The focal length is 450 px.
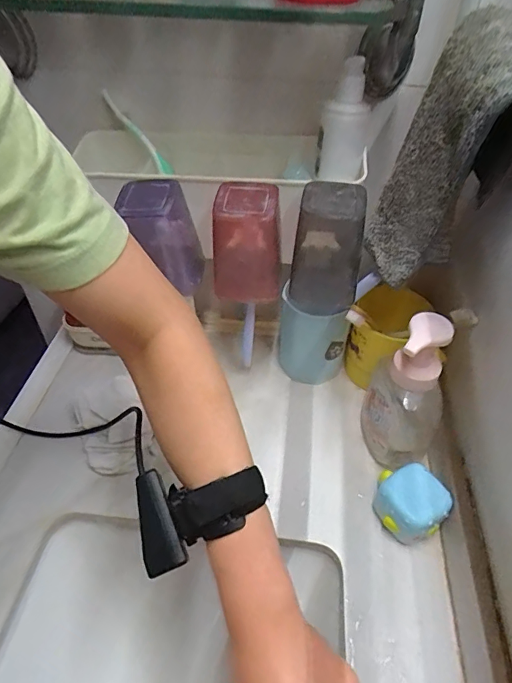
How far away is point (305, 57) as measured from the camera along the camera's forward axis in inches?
16.30

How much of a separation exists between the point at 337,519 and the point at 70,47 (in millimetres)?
529

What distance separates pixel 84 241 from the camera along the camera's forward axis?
0.822 feet

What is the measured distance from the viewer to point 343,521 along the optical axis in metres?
0.428

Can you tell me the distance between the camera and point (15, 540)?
16.76 inches

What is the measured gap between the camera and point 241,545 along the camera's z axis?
0.299 m

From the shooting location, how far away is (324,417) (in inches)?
20.15

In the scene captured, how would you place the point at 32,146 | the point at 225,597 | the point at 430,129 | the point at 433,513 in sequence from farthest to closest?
the point at 433,513, the point at 430,129, the point at 225,597, the point at 32,146

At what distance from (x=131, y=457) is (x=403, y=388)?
10.86 inches

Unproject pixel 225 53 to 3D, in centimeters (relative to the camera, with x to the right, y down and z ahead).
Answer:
(-3.0, -28.0, 43.5)

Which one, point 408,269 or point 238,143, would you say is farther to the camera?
point 238,143

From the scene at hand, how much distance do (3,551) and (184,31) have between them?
522 millimetres

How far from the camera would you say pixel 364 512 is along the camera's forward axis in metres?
0.434

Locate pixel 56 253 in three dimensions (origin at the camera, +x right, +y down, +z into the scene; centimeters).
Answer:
(-10.8, -4.8, 24.1)

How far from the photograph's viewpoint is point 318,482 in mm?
460

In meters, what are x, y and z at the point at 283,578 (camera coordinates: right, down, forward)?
(0.019, 0.163, 0.308)

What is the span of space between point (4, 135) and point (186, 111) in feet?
0.925

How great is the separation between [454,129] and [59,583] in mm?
538

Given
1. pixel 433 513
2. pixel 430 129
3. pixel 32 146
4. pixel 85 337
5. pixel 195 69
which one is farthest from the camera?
pixel 85 337

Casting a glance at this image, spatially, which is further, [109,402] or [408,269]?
[109,402]

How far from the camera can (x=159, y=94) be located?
0.456m

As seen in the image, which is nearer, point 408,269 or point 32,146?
point 32,146

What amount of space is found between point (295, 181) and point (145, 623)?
18.40 inches
